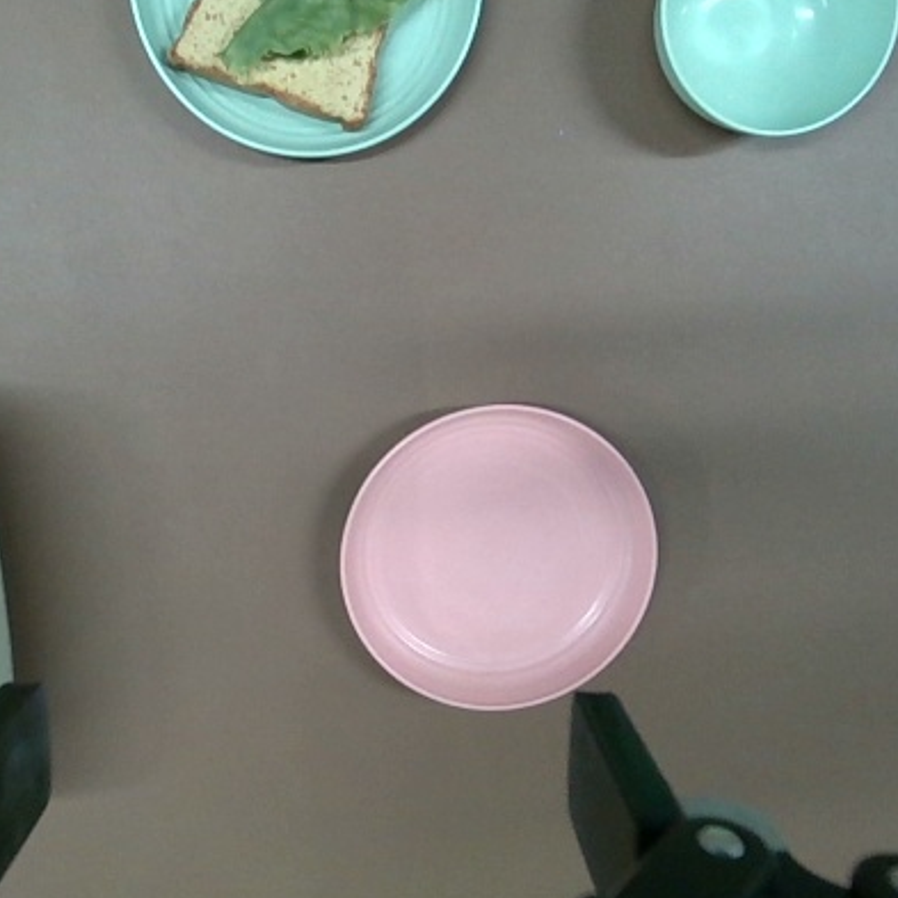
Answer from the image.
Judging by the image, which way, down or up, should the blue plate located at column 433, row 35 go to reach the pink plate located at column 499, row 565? down
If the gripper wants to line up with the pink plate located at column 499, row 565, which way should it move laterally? right
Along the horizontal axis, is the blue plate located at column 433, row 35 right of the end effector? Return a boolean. true
